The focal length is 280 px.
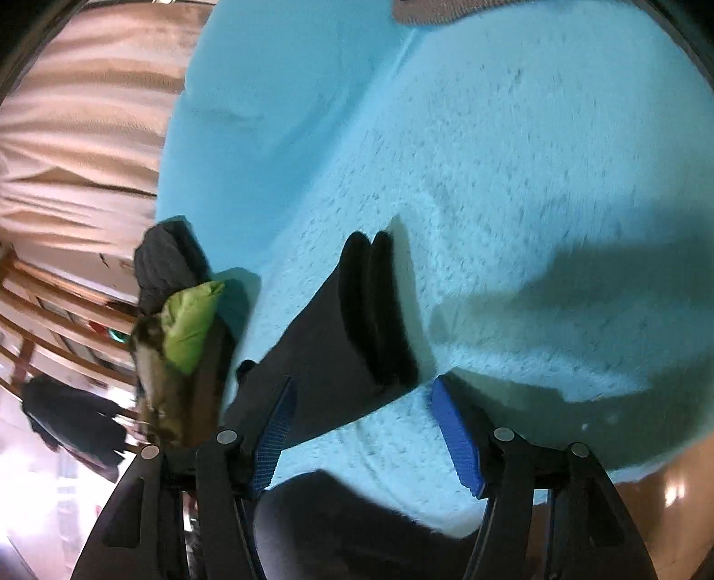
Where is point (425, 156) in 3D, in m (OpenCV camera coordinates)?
(0.051, -0.102, 0.193)

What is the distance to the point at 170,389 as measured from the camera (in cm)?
68.5

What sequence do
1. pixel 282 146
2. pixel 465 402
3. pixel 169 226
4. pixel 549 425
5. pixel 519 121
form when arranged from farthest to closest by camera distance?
1. pixel 169 226
2. pixel 282 146
3. pixel 519 121
4. pixel 465 402
5. pixel 549 425

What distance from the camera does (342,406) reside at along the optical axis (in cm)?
15.9

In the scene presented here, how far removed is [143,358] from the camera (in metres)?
0.714

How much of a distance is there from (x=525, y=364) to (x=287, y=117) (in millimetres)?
612

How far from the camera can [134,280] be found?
1263 millimetres

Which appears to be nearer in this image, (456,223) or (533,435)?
(533,435)

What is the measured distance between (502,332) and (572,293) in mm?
33

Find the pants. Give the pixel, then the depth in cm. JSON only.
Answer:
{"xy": [328, 351], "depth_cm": 17.4}

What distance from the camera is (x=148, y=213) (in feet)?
2.982

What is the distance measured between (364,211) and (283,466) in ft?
0.898

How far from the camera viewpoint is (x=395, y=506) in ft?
0.369

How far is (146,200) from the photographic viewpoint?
86.1 centimetres

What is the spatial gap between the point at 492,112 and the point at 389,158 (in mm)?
134

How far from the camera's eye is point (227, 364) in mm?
909

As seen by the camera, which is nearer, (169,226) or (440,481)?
(440,481)

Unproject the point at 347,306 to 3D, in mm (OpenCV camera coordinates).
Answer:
(-5, 10, 165)
